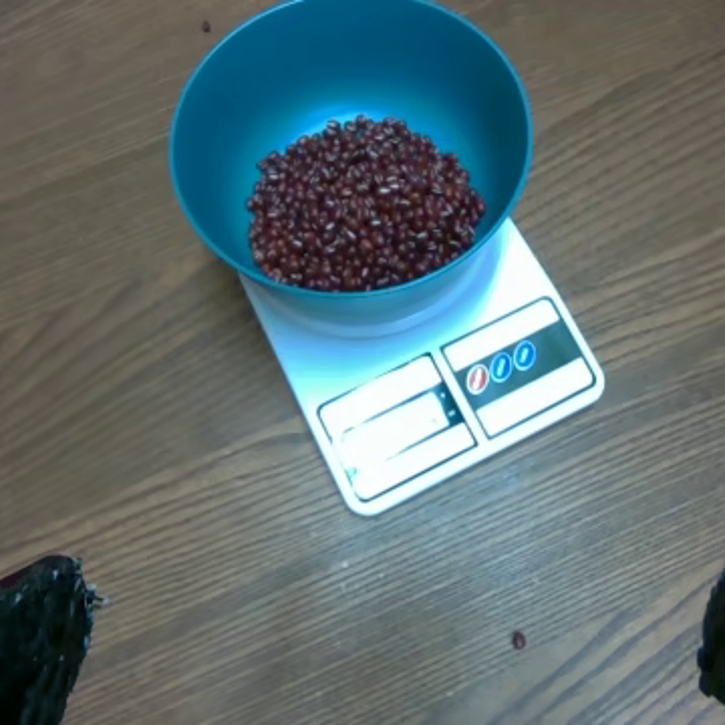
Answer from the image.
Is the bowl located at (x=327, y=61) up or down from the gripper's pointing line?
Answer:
up
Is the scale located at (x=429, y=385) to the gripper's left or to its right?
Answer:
right
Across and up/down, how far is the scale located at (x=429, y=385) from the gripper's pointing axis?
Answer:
right: 1.2 cm and down: 9.1 cm
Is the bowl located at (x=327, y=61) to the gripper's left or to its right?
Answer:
left
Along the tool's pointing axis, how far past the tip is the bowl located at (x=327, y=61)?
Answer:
31.8 cm
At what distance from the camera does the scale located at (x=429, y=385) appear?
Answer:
34.8 cm
